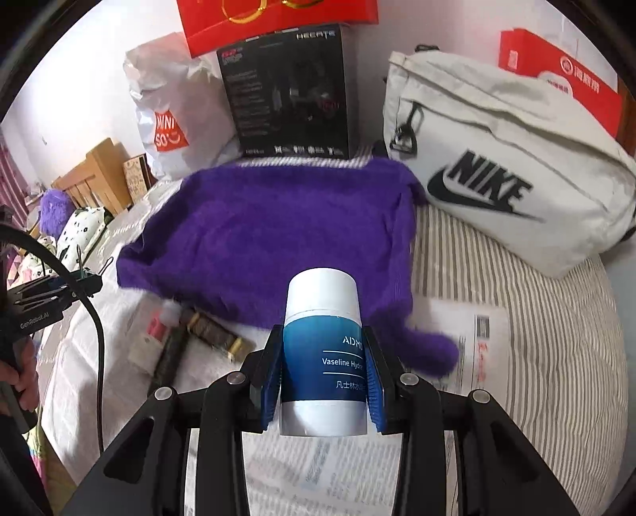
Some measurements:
Q1. Which of the two, the spot at pixel (229, 78) or the upright Vaseline bottle at (323, 349), is further from the camera?
A1. Farther: the spot at pixel (229, 78)

Q2. The spot at pixel (282, 150) from the upright Vaseline bottle at (323, 349), distance?
A2. It comes to 401 millimetres.

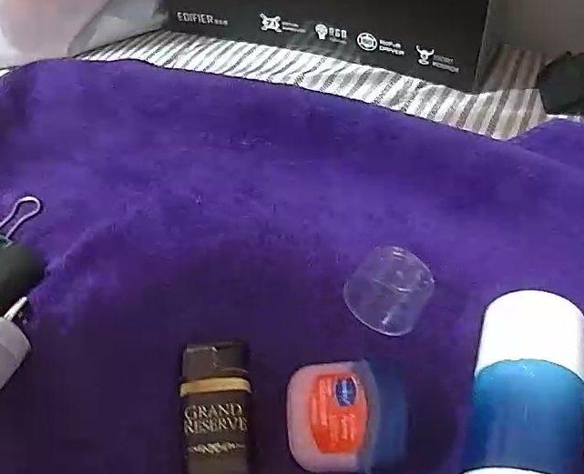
Q3. Which of the two, the purple towel at (261, 192) or the lighter at (218, 428), is further from the camera?
A3. Farther: the purple towel

Q4. The spot at pixel (335, 180) from the spot at pixel (503, 11), distance?
A4. It comes to 203 millimetres.

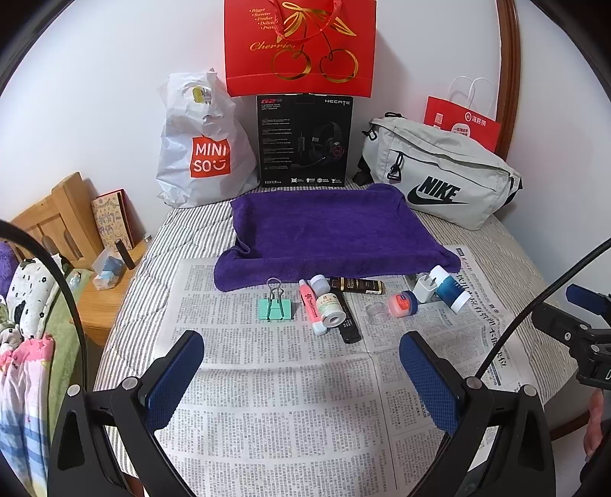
Q5. Which of the two, the red paper bag at (461, 122) or the red-lidded tin at (402, 304), is further from the camera?
A5. Farther: the red paper bag

Q6. The newspaper at (267, 382) from the red paper bag at (461, 122), distance?
A6. It comes to 705 millimetres.

